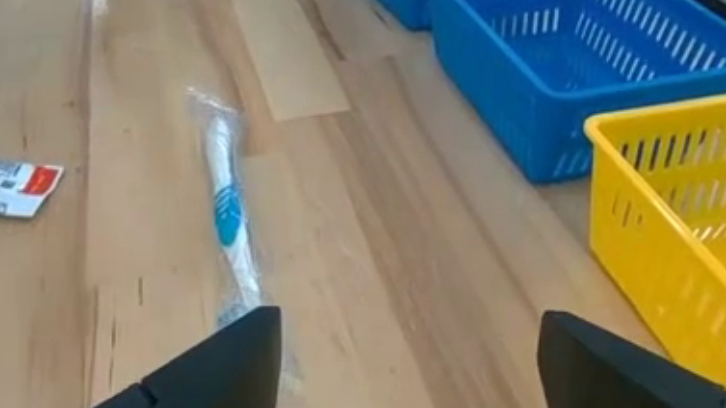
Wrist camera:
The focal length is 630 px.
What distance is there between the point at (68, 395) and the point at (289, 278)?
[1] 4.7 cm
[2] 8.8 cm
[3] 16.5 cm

2

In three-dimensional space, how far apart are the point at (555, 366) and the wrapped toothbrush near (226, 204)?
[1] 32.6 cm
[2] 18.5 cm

2

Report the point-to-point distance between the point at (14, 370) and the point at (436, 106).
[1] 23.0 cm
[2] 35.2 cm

1

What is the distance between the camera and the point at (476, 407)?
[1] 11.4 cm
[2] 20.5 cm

2

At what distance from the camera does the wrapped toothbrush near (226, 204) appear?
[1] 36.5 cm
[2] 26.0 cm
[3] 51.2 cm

2

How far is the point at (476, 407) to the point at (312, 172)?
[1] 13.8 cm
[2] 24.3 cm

1

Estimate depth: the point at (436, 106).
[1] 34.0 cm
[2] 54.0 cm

1

